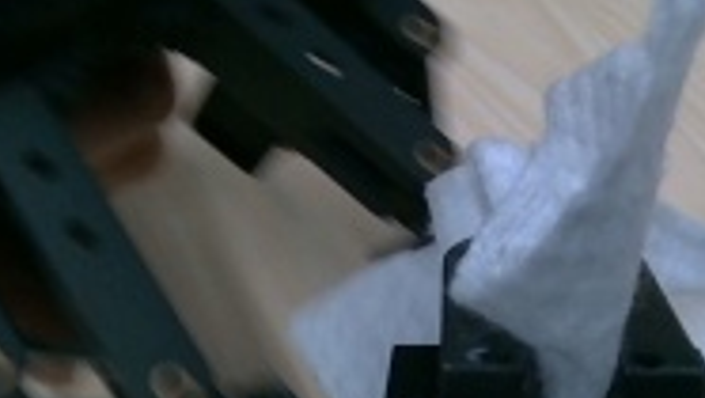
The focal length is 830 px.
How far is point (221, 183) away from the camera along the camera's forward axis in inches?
9.02

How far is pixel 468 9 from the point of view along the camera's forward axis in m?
0.279

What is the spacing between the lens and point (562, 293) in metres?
0.077

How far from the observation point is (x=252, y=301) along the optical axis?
8.01 inches

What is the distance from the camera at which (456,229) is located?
9.7 centimetres

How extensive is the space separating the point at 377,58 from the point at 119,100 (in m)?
0.047

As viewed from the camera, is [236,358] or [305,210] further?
[305,210]

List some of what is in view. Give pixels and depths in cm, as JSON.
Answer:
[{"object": "wipe", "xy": [600, 164], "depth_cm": 7.4}]

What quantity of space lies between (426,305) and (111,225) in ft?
0.150

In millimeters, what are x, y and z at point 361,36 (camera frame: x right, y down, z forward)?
(2, -27, 141)

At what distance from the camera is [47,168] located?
0.115m

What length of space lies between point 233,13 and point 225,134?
0.148 ft

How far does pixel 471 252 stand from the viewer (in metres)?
0.087

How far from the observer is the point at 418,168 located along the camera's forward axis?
132mm

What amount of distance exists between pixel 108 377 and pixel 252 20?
0.183 feet

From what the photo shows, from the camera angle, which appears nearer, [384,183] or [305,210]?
[384,183]

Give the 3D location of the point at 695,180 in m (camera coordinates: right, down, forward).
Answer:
(0.096, -0.005, 0.222)
